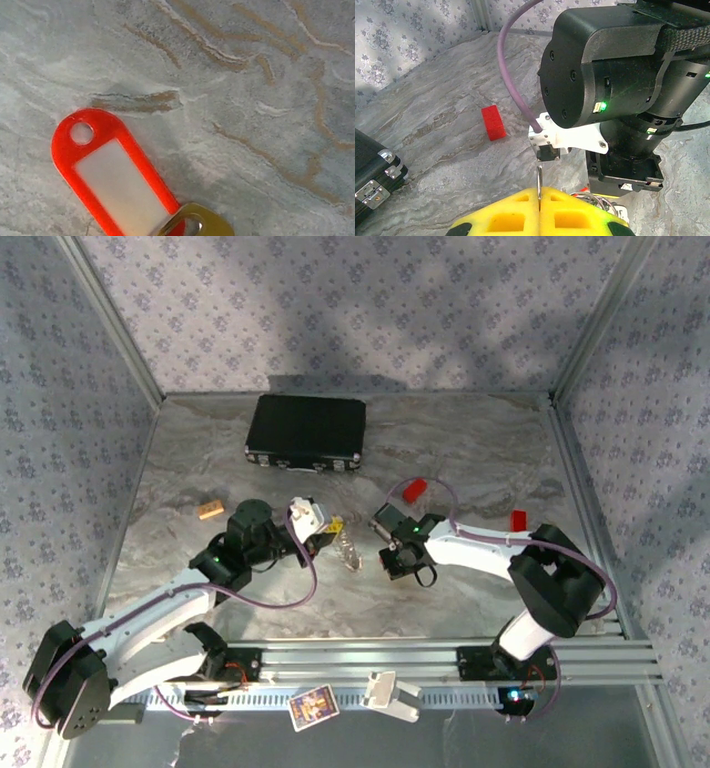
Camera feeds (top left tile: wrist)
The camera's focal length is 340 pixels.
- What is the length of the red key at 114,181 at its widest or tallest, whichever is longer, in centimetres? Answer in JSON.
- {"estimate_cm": 4.1}
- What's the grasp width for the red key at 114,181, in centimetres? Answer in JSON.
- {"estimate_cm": 2.3}
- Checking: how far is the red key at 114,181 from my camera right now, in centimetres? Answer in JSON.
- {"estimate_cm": 9.7}
